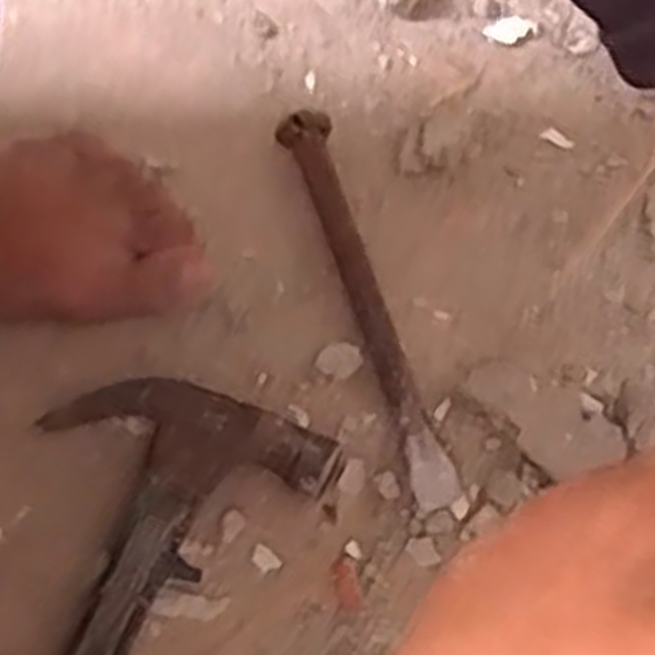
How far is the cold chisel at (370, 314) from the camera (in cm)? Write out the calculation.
Endpoints: (295, 111), (447, 515)
True size: about 20.7 cm
Size in pixels = sqrt((447 - 295)^2 + (515 - 111)^2) = 432 px
Focal length: about 1120 px
Distance from the camera = focal length * true size / size in pixels = 1120 * 20.7 / 432 = 53.7 cm
